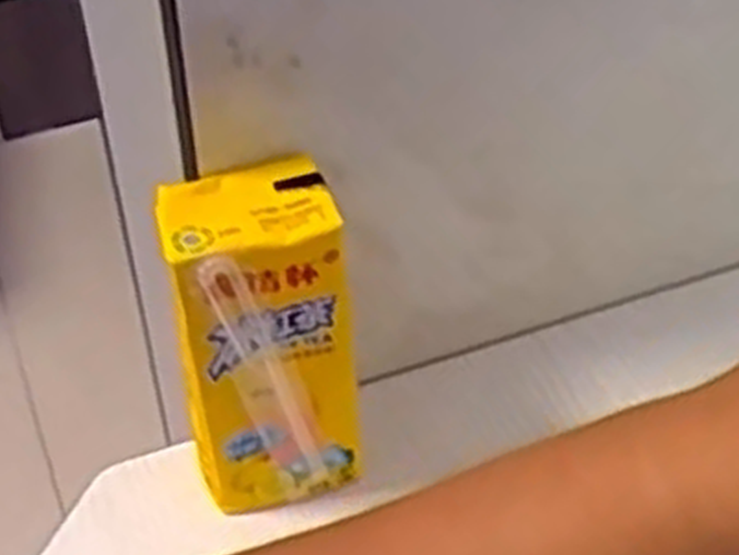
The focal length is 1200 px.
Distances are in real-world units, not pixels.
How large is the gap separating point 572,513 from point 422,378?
24.4 centimetres

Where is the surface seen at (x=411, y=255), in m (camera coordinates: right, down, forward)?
(0.016, -0.008, 0.449)

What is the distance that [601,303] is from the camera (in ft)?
1.672

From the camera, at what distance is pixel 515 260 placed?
18.58 inches

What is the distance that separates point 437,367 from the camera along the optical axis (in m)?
0.497

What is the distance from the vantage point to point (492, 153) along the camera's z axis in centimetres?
43.1

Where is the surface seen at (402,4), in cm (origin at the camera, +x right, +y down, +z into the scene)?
(1.0, -8.4, 36.6)

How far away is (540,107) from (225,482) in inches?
6.89

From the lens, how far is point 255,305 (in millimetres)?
374

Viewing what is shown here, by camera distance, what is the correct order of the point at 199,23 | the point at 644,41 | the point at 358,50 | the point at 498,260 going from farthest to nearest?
the point at 498,260
the point at 644,41
the point at 358,50
the point at 199,23

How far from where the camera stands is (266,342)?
386 mm

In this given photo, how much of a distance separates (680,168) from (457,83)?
120 mm

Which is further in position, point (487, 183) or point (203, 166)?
point (487, 183)

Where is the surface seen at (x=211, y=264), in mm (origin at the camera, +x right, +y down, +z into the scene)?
(-47, -4, 354)

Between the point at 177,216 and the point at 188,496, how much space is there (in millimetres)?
147

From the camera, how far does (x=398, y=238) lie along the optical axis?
0.440 m

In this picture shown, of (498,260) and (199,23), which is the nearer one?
(199,23)

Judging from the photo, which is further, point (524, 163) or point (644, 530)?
point (524, 163)

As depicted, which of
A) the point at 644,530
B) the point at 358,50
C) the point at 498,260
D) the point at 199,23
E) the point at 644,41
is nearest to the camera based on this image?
the point at 644,530

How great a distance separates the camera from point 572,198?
18.12 inches

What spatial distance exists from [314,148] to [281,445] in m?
0.106

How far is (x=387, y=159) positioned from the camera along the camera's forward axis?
411 millimetres

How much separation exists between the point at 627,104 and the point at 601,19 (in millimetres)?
45
